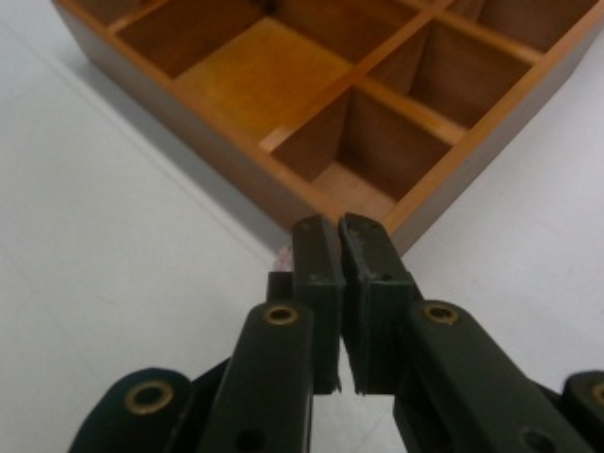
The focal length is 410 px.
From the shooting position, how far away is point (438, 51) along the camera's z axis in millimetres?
220

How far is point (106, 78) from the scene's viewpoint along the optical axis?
0.280 metres

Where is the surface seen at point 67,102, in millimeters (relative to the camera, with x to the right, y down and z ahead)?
(-158, -83, 272)

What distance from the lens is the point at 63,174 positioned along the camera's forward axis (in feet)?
0.796

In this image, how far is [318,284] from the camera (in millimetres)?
75

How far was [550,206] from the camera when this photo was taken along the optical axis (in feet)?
0.693

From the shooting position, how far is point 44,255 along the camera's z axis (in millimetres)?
218

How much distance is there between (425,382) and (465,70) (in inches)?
7.84

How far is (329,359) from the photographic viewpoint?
7.5cm

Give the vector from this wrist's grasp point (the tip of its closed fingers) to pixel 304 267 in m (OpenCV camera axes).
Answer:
(-0.007, 0.002, -0.031)

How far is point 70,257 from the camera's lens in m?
0.216

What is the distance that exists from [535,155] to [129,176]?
230 millimetres

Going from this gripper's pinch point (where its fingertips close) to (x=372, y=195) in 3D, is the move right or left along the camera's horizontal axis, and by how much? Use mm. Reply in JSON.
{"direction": "right", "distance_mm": 30}

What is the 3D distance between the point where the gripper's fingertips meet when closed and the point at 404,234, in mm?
69

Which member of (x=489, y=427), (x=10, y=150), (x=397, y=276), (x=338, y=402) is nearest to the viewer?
(x=489, y=427)

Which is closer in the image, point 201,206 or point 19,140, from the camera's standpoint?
point 201,206

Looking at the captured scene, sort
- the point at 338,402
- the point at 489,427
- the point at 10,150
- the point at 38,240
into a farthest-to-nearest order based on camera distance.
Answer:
the point at 10,150 > the point at 38,240 > the point at 338,402 > the point at 489,427

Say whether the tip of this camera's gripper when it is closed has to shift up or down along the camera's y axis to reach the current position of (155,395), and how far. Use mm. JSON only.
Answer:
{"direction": "down", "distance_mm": 18}

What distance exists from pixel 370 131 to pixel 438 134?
0.129 ft

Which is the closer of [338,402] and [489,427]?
[489,427]

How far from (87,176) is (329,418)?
0.190 metres

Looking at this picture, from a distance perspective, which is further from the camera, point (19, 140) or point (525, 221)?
point (19, 140)

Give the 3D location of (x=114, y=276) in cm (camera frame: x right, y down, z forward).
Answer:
(-9.6, 2.6, 20.8)

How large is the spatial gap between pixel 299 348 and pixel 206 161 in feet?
0.630

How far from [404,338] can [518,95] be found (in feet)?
0.507

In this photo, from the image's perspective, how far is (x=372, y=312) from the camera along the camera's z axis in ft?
0.245

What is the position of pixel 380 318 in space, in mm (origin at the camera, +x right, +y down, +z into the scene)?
(14, 17, 75)
